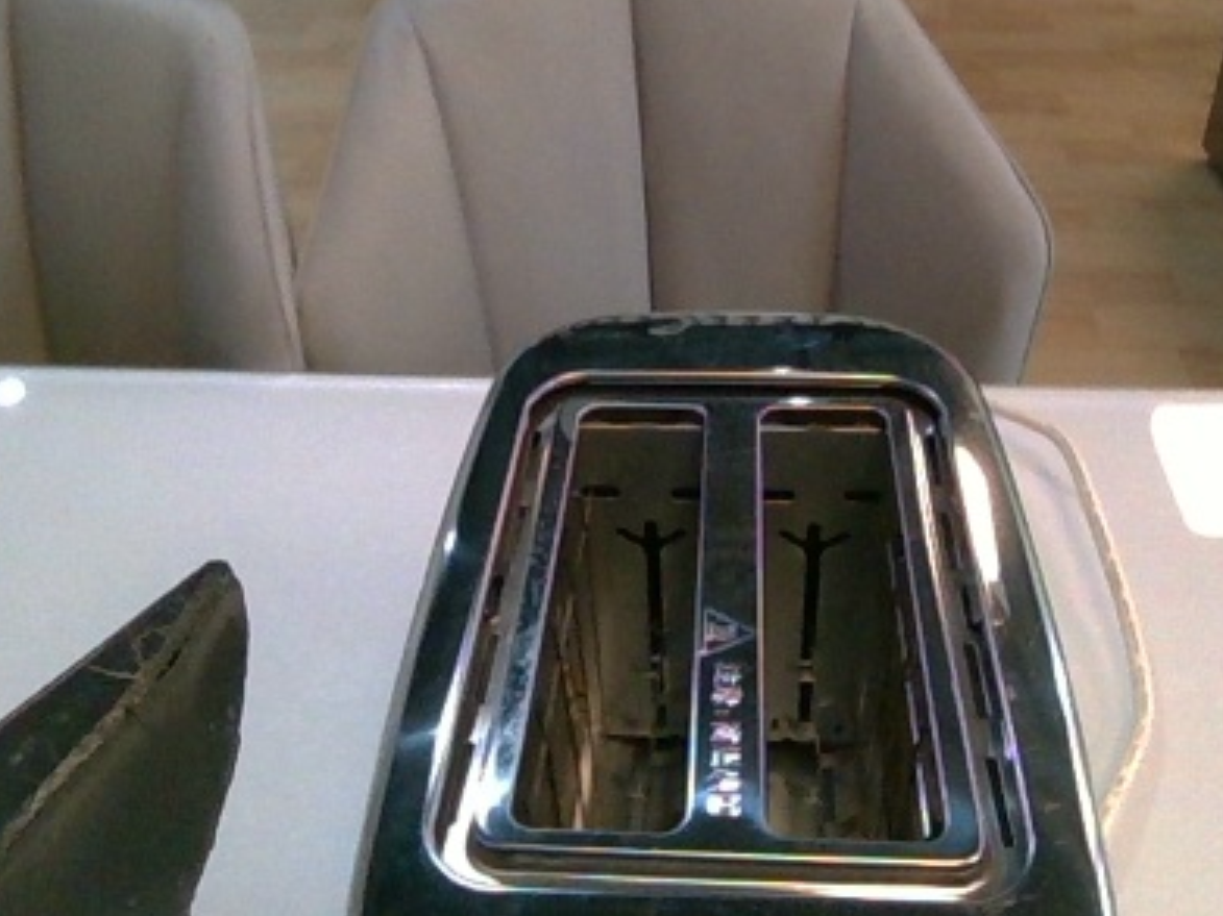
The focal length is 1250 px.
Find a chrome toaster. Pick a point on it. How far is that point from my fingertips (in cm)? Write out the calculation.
Where the fingertips would meet: pixel (751, 616), depth ≈ 10.0 cm
Chrome toaster: pixel (733, 798), depth ≈ 25.6 cm
Ahead = object depth − fingertip depth = 25.6 − 10.0 = 15.6 cm
Right of the fingertips ≈ 0.8 cm
Down from the fingertips ≈ 7.3 cm
Distance = √(ahead² + right² + down²) = √(15.6² + 0.8² + 7.3²) = 17.2 cm
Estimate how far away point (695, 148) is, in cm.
88.3
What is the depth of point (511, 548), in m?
0.333
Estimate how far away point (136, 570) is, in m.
0.596
